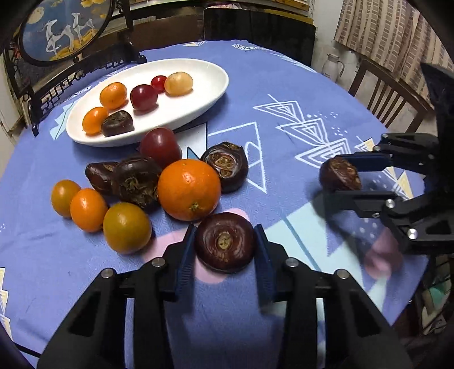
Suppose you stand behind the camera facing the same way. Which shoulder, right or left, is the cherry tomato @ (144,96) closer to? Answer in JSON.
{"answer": "left"}
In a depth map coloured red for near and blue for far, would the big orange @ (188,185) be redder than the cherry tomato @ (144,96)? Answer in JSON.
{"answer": "yes"}
